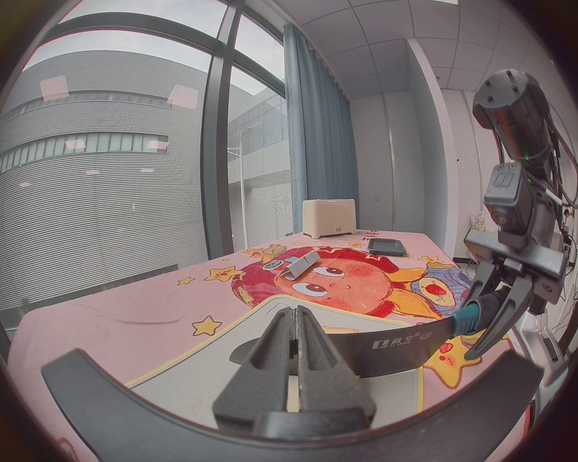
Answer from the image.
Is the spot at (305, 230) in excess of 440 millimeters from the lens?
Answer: yes
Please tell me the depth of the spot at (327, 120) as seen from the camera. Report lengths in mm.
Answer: 1469
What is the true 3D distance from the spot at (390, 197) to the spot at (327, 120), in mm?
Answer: 1610
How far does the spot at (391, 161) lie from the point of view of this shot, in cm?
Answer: 214.3
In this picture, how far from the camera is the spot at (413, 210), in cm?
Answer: 206.9
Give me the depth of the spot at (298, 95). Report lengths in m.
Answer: 0.979
